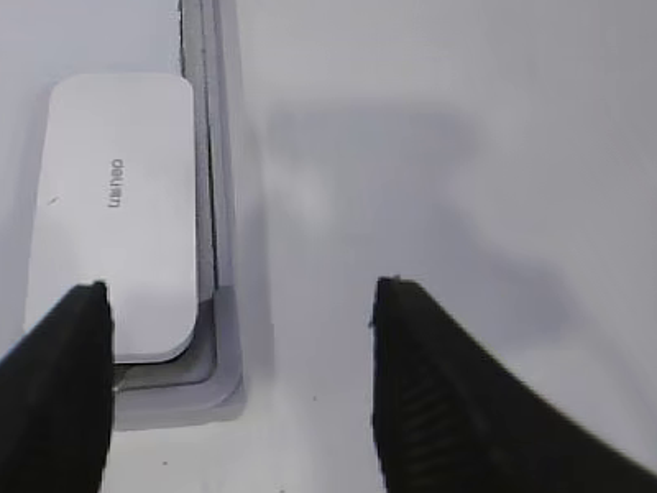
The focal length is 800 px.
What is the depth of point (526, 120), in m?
0.388
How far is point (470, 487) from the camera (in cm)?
8.0
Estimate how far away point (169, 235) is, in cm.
29.7
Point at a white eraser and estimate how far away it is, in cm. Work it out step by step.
Location: (115, 221)
Edge pixels: (35, 218), (194, 218)
Apparent span = 194 - 35 = 159 px
Real span ≈ 5.9 cm
Distance = focal length · real span / apparent span = 800 · 5.9 / 159 = 29.7 cm
